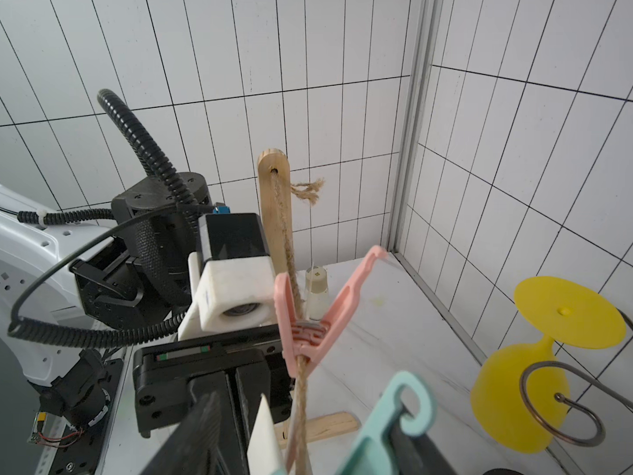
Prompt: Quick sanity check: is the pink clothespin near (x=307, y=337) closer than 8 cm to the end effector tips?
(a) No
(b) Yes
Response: (b)

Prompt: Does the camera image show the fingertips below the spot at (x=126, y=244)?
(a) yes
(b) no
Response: (a)

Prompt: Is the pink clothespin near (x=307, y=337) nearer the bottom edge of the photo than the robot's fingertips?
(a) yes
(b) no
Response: (b)

